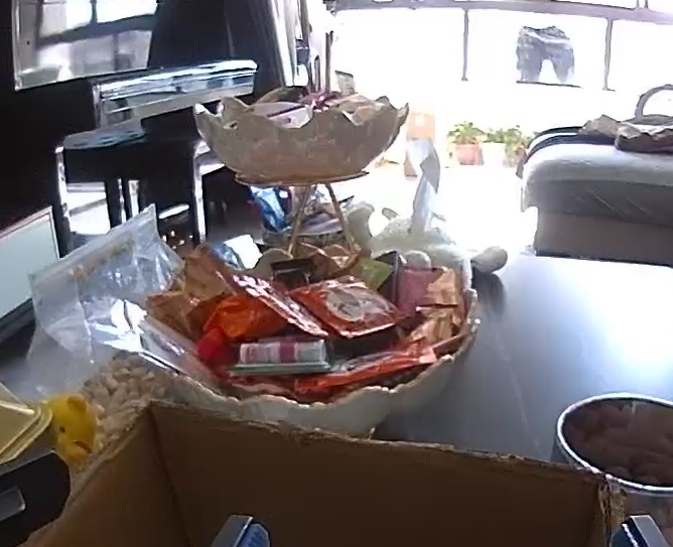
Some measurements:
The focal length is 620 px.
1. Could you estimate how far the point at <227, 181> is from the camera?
About 229.9 centimeters.
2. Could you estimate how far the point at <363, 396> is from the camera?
About 39.5 centimeters.
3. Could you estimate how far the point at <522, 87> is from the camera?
About 375.8 centimeters.
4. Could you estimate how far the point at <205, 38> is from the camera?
About 264.3 centimeters.
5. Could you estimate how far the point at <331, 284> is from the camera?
About 56.8 centimeters.
